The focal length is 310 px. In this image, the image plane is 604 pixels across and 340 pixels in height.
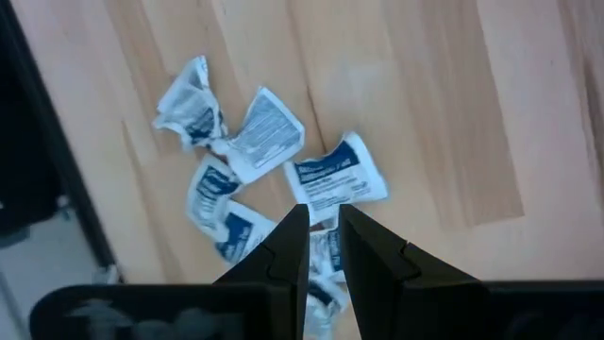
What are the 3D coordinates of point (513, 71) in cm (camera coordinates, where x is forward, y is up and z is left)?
(15.3, 4.8, -10.7)

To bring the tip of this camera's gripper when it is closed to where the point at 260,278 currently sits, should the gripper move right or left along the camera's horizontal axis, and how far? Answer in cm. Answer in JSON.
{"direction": "left", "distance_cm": 1.8}

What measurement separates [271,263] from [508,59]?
16.0 centimetres

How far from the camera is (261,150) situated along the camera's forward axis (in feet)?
0.603

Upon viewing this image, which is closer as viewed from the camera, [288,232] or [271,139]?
[288,232]

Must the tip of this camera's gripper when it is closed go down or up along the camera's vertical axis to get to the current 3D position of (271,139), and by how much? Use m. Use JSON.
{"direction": "up", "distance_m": 0.035}

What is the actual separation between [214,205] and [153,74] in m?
0.094

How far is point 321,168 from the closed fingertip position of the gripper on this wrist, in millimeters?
67

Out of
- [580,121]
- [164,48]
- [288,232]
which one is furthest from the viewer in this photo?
[164,48]

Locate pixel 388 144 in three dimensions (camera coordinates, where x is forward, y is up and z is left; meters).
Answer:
(0.174, 0.012, -0.049)

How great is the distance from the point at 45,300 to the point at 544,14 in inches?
8.01

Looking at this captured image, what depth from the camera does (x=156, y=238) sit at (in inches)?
8.77

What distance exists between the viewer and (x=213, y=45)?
0.607 ft

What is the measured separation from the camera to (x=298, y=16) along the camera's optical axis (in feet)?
0.560

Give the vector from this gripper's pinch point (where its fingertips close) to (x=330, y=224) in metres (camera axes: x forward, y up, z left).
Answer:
(0.075, -0.016, -0.007)

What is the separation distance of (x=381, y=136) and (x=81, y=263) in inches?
9.82

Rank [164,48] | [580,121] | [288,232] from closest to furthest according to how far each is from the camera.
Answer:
[288,232]
[580,121]
[164,48]

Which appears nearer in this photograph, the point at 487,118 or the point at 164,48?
the point at 487,118

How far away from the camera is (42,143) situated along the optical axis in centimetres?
22.3

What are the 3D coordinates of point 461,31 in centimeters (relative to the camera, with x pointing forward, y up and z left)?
(15.5, 6.9, -8.1)

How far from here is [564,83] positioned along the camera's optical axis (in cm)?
14.9

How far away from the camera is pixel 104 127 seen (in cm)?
21.4

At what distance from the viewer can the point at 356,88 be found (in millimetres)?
171

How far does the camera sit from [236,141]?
7.22 inches

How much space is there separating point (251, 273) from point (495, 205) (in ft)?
0.519

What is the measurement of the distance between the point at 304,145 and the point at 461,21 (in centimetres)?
10.5
